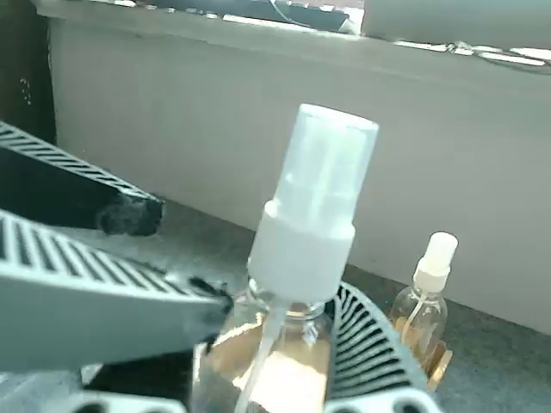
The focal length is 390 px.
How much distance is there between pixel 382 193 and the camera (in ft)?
1.545

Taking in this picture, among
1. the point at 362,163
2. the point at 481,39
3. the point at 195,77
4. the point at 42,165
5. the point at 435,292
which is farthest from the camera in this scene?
the point at 195,77

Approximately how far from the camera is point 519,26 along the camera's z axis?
32.3cm

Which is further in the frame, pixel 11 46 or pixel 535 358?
pixel 11 46

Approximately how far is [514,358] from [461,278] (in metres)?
0.099

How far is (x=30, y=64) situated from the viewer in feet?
2.028

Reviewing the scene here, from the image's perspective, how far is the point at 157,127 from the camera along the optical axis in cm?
59.7

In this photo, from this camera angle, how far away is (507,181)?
40.7cm

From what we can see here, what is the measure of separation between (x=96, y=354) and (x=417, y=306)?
0.283 meters

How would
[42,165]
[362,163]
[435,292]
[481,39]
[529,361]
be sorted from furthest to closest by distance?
[529,361], [481,39], [435,292], [42,165], [362,163]

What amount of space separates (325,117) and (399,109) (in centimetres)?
37.4

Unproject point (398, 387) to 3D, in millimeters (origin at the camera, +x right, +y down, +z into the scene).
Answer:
(23, 37, 79)

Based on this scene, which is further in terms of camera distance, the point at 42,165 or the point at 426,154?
the point at 426,154

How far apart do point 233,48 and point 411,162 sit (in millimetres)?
263

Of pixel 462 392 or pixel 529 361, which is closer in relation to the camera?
pixel 462 392

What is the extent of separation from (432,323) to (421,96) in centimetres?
23.7

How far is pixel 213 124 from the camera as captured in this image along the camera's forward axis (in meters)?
0.549

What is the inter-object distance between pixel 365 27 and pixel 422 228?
0.234 metres

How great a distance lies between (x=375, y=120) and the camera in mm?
445

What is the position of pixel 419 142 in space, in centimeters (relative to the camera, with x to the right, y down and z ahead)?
(14.9, -7.2, 43.2)

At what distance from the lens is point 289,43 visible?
1.439 feet

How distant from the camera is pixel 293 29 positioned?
431mm

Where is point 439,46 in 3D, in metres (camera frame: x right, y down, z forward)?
(0.147, -0.153, 0.371)
